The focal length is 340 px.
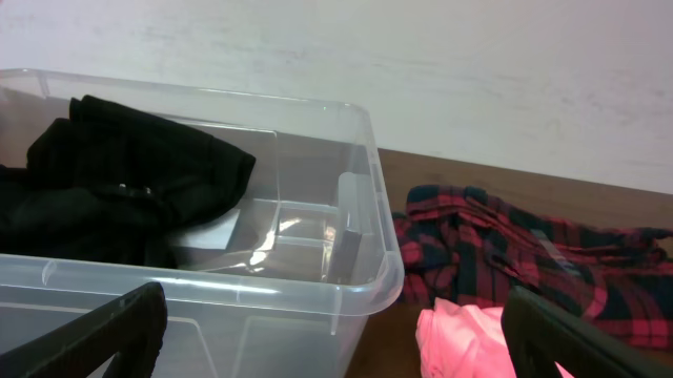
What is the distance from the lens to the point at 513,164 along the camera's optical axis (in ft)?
2.00

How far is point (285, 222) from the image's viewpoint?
0.39 m

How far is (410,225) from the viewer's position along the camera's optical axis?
37.2cm

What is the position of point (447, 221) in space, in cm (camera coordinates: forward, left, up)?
(36.0, -12.0, -3.5)

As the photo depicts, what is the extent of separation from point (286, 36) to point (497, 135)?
396mm

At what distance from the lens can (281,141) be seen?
374mm

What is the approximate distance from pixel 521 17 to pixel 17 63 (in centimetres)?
86.4

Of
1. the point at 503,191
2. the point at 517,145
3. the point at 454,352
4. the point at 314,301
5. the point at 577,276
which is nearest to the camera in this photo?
the point at 314,301

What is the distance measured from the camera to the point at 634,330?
29.0 centimetres

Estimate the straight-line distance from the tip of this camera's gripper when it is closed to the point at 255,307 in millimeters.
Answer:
62

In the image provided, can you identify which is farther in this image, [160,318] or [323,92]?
[323,92]

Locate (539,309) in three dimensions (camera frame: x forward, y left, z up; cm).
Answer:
(8.0, -4.9, -2.9)

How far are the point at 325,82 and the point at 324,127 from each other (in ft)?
0.81

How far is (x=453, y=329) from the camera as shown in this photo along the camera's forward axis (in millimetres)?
252

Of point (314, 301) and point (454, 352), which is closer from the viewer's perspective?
point (314, 301)

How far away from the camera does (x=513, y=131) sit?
0.58 meters

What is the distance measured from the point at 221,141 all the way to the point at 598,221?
0.53m

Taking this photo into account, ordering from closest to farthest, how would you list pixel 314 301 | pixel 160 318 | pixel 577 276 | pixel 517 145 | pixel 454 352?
pixel 160 318 → pixel 314 301 → pixel 454 352 → pixel 577 276 → pixel 517 145

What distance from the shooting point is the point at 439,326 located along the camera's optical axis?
10.10 inches

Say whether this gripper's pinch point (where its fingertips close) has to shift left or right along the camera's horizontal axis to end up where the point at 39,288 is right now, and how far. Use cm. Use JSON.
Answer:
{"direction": "left", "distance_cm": 12.6}

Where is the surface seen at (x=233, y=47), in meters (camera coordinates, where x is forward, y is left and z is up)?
(0.567, 0.166, 0.234)

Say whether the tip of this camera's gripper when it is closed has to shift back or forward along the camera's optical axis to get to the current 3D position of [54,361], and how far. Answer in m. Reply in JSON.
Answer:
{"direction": "back", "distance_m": 0.036}

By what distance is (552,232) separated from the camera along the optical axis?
1.272 ft

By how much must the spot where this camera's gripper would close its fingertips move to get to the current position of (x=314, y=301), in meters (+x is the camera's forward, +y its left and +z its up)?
(0.050, 0.008, -0.014)

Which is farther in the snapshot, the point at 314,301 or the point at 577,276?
the point at 577,276

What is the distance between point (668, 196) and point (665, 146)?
0.303 feet

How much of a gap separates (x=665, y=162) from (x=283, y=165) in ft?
2.14
